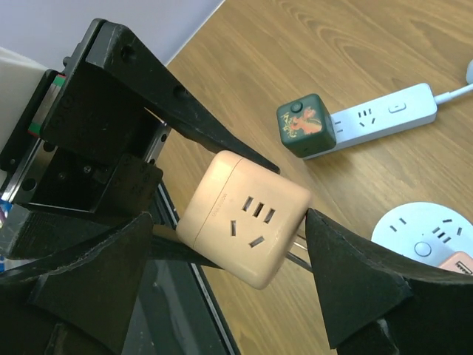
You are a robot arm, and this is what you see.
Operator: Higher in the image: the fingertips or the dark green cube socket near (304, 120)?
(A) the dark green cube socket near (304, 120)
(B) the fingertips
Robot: A
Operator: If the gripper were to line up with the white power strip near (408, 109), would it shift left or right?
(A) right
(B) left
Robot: A
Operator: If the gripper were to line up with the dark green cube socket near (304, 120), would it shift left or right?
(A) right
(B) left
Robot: A
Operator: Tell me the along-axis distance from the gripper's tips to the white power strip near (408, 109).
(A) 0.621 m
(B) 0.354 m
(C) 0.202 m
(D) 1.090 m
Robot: C
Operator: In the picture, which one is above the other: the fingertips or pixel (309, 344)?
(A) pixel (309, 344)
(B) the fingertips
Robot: B
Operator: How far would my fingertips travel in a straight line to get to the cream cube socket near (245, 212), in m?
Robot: 0.010 m
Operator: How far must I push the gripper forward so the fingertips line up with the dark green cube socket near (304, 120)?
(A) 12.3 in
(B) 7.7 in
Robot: B
